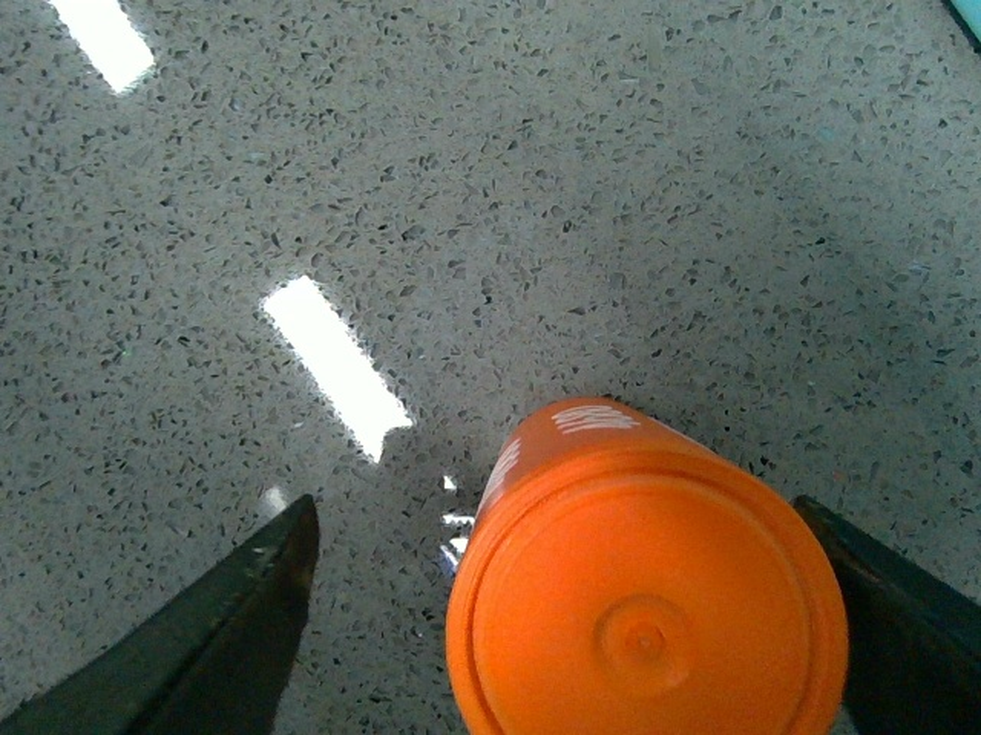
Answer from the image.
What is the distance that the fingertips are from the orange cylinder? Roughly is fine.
About 36 millimetres.
